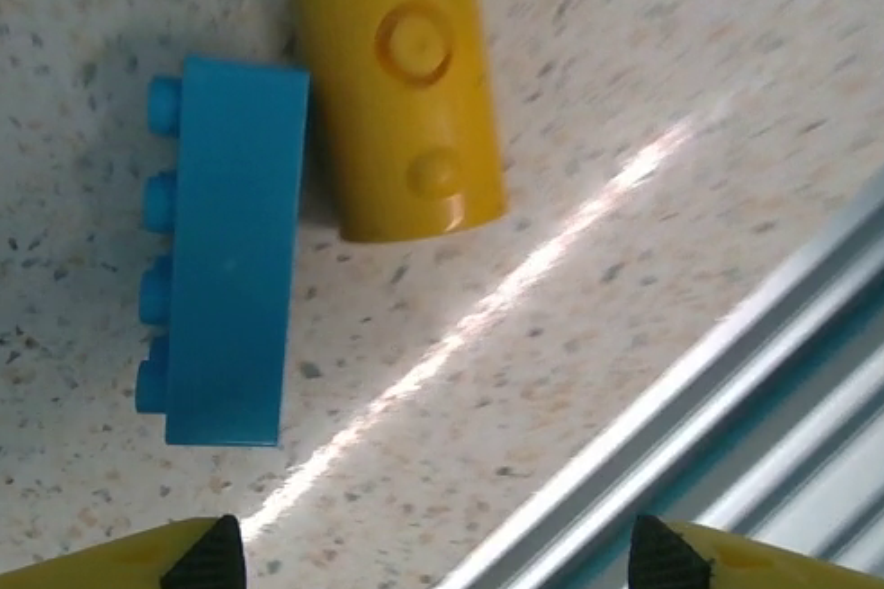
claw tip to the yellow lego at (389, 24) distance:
8 cm
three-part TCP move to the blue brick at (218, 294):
Left: 4 cm; up: 2 cm; forward: 3 cm
